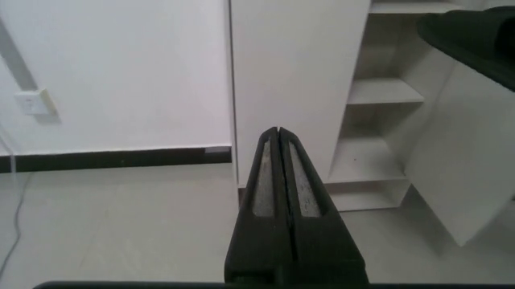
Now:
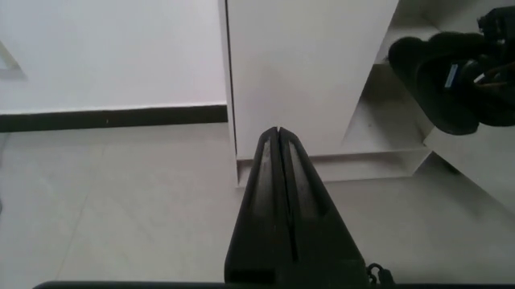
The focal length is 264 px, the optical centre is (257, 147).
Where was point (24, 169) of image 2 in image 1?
[45, 203]
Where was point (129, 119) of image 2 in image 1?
[143, 158]
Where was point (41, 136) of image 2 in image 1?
[62, 175]
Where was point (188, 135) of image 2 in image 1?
[195, 172]
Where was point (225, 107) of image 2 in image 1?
[230, 147]
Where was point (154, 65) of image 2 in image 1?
[169, 111]
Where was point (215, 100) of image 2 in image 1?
[220, 142]
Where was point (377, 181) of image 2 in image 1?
[368, 211]
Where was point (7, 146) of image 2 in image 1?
[31, 183]
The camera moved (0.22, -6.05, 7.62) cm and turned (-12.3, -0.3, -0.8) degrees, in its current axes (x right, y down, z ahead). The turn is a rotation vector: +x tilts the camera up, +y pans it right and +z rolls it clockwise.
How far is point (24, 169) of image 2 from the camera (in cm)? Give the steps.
Match in image 1: (45, 203)
Lens distortion: small
With the camera's turn undone = (45, 203) rotated by (12.3, 0.3, 0.8) degrees = (51, 143)
Disparity in x = 51 − 24 = 27 px
Pixels from centre = 51 − 257 = -206 px
Depth = (focal length × move right − pixels from centre × move ahead) ÷ disparity = (264 × 0.22 − (-206) × 7.62) ÷ 27 = (58.08 − (-1569.72)) ÷ 27 = 1627.8 ÷ 27 = 60.3 cm
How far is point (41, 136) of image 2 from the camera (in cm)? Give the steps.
Match in image 1: (62, 175)
Lens distortion: small
With the camera's turn undone = (62, 175) rotated by (12.3, 0.3, 0.8) degrees = (64, 115)
Disparity in x = 64 − 41 = 23 px
Pixels from centre = 64 − 257 = -193 px
Depth = (focal length × move right − pixels from centre × move ahead) ÷ disparity = (264 × 0.22 − (-193) × 7.62) ÷ 23 = (58.08 − (-1470.66)) ÷ 23 = 1528.74 ÷ 23 = 66.5 cm
